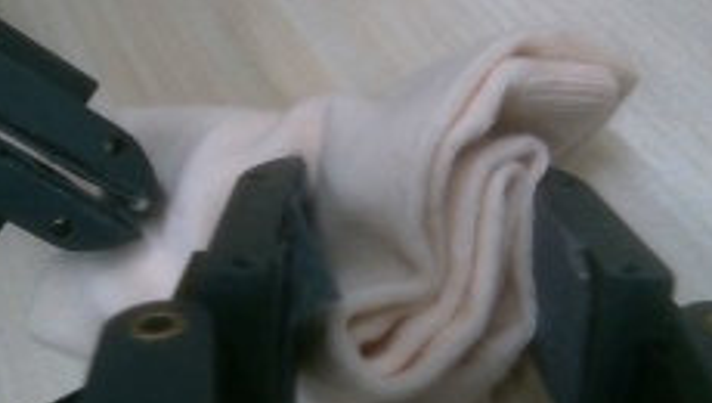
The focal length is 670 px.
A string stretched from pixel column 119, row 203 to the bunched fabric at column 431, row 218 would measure 2 inches.
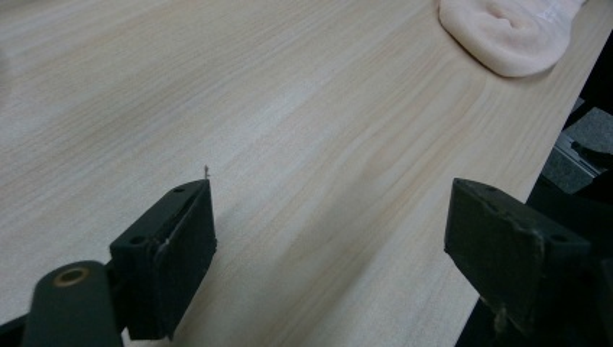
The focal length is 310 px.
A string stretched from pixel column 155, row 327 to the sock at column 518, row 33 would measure 9 inches.
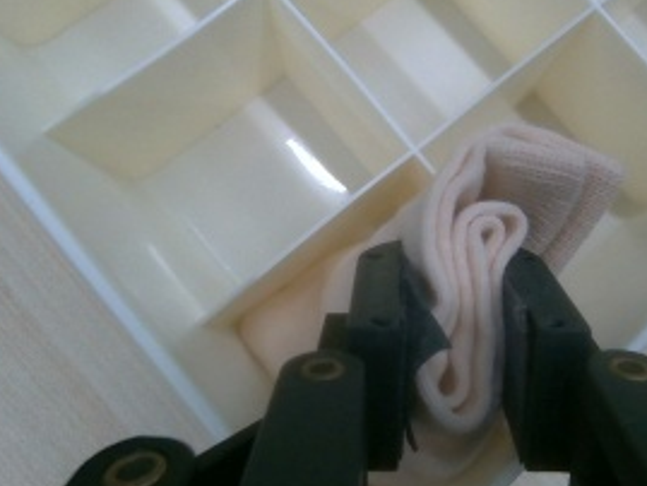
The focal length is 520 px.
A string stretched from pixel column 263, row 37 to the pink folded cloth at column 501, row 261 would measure 4 inches.
